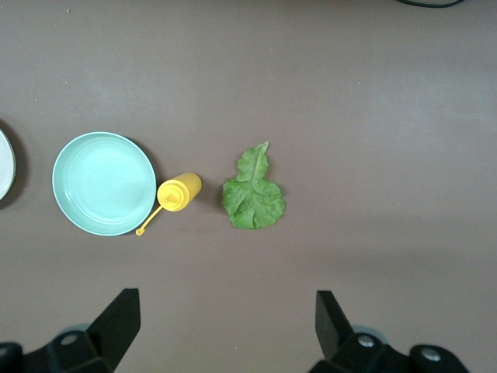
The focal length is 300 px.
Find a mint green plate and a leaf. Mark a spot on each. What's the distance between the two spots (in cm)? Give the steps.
Mint green plate: pixel (104, 186), depth ≈ 58.4 cm
Leaf: pixel (254, 203), depth ≈ 57.6 cm
Offset in the image plane ≈ 29.4 cm
Depth offset = 58.4 − 57.6 = 0.8 cm
Straight-line distance = √(offset in the image plane² + depth offset²) = √(29.4² + 0.8²) = 29.4 cm
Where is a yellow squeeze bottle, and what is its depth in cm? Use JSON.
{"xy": [176, 192], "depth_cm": 43.4}
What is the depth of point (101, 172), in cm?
58.0
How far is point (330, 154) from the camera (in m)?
0.57
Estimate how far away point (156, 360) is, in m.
0.65
